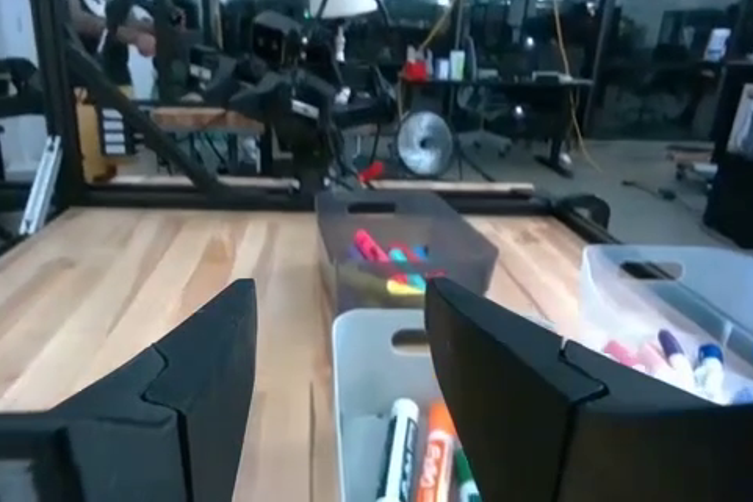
- end effector lateral offset to the markers at (398, 438) (inches; positive means left): -1.8
- claw alignment to the pale bin at (357, 351) (inches; use signs: + is left and down): -0.9, 5.4
- EE vertical move in image to aim at the markers at (398, 438): down
- the markers at (398, 438) axial distance ahead of gripper (inches): 5.5
